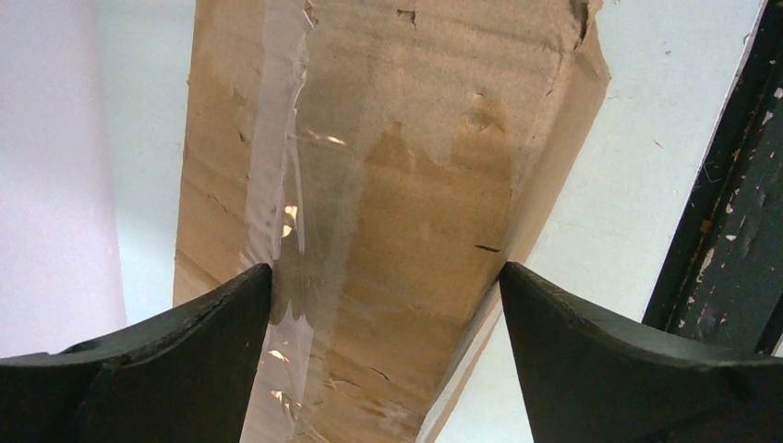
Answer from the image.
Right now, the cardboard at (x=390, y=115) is 62 mm from the gripper tips.
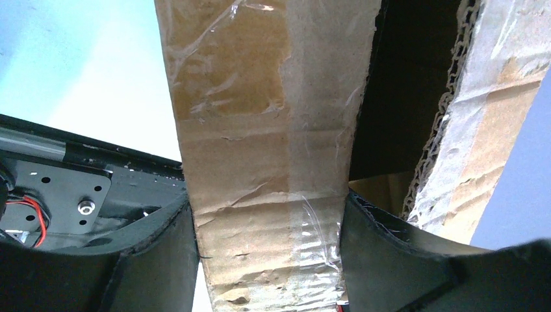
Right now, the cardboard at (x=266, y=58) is 80 mm from the gripper tips.
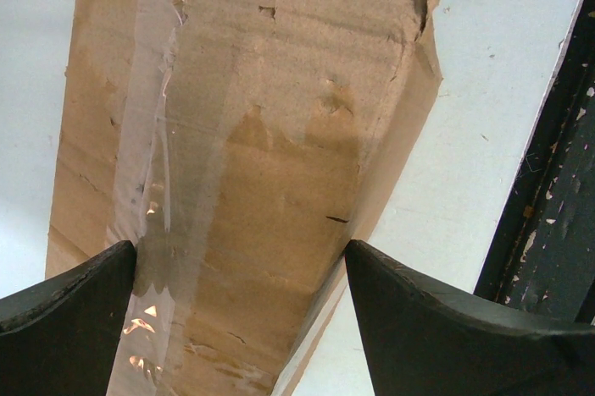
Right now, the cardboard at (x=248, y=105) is 61 mm from the gripper tips.
